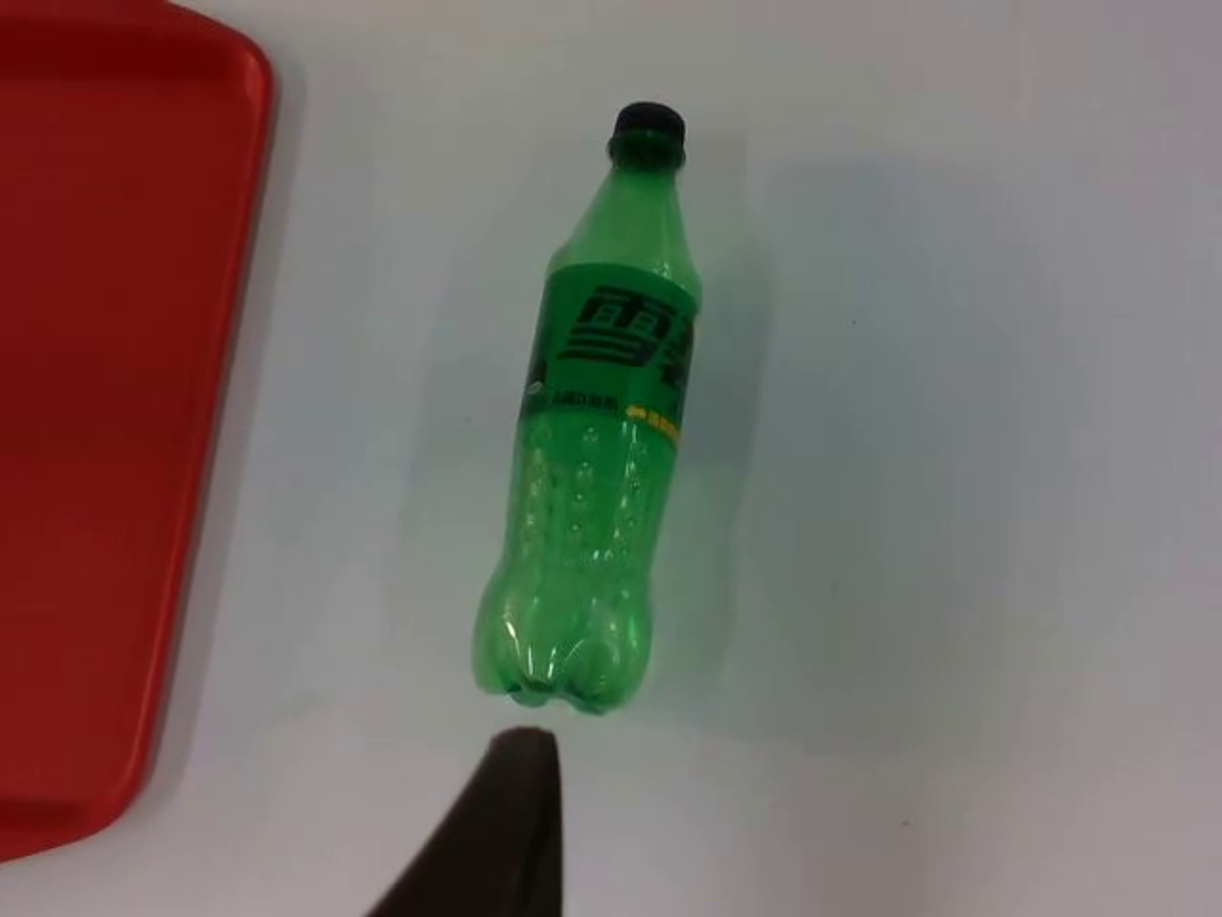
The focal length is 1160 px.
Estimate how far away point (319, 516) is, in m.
0.468
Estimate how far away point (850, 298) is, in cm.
48.4
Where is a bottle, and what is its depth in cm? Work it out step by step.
Position in the image: (566, 616)
Opposite edges: (525, 391), (680, 422)
Span in pixels = √((680 - 525)² + (422 - 391)²) = 158 px
Physical span ≈ 5.8 cm
Distance = focal length · physical span / span in pixels = 1160 · 5.8 / 158 = 42.6 cm
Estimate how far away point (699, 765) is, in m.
0.426
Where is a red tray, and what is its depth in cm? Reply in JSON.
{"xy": [134, 100], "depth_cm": 53.5}
